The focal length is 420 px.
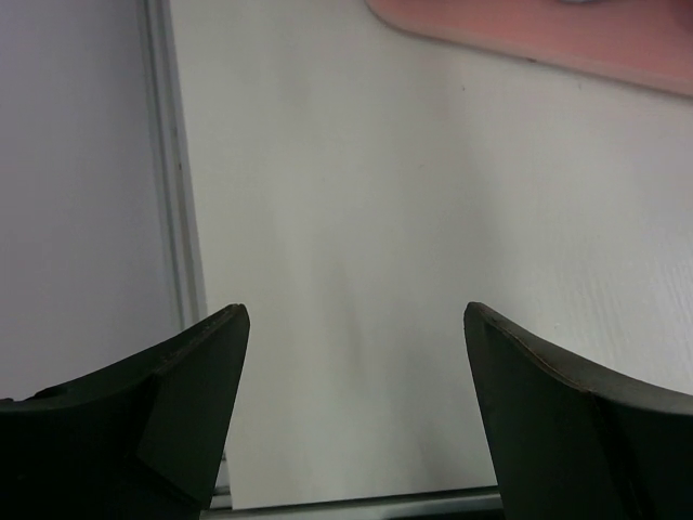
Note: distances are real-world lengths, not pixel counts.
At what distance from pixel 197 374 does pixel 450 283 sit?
251mm

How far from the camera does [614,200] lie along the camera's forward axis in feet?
0.976

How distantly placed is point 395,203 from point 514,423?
26.0cm

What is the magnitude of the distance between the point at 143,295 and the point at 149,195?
0.369ft

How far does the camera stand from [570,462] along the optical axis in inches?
2.95

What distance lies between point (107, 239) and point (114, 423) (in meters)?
0.387

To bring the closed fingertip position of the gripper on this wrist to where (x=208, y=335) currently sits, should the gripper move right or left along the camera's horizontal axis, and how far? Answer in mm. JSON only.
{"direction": "left", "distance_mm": 39}

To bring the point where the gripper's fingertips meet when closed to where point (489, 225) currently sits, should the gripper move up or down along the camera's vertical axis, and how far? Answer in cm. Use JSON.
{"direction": "up", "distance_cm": 4.6}

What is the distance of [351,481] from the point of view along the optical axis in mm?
330

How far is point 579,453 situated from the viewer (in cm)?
7.2

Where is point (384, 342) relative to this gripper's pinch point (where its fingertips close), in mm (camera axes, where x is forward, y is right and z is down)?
(186, 25, 46)

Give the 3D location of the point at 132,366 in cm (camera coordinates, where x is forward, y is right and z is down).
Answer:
(9.0, -4.7, 2.3)

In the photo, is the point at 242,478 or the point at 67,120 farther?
the point at 67,120

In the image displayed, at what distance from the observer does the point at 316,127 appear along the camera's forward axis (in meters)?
0.379

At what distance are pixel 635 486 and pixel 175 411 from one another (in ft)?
0.280

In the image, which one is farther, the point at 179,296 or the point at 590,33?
the point at 179,296

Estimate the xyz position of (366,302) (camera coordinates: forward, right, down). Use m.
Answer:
(0.344, 0.012, 0.034)

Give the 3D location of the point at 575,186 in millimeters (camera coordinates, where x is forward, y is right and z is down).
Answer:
(307, 163, -54)

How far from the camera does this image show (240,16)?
1.384 feet

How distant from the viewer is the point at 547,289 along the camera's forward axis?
304mm

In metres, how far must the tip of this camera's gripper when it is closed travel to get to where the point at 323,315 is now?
0.209

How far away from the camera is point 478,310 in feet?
0.439

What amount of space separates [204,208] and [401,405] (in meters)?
0.255

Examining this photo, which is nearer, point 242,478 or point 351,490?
point 351,490

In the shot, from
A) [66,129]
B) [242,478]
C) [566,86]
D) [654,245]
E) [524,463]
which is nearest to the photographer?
[524,463]

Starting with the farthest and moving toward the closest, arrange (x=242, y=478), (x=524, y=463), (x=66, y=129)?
(x=66, y=129)
(x=242, y=478)
(x=524, y=463)

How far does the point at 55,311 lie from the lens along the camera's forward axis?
33.8cm
